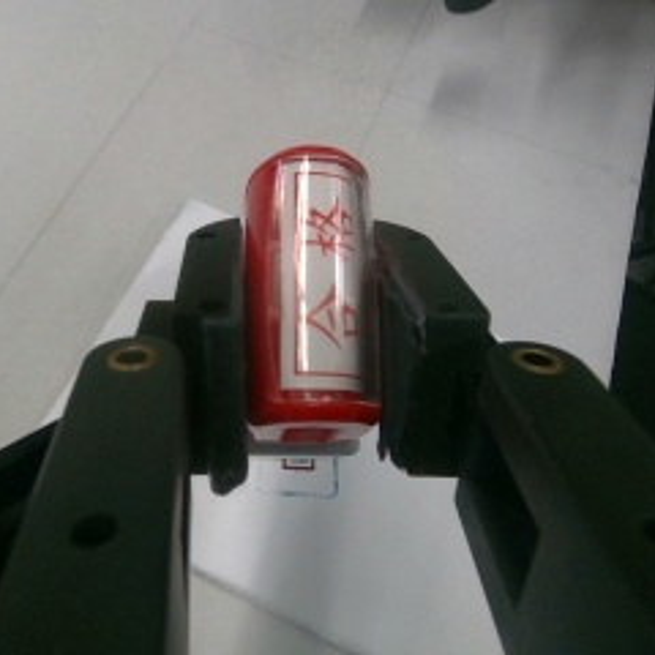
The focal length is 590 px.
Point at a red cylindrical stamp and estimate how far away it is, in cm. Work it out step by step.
Location: (312, 307)
Edges: (305, 148), (315, 440)
Apparent size = sqrt((315 - 305)^2 + (440 - 148)^2) = 292 px
Actual size ≈ 5.1 cm
Depth = focal length * actual size / apparent size = 590 * 5.1 / 292 = 10.3 cm
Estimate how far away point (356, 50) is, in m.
0.258
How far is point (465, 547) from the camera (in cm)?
16.8
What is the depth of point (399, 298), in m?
0.091
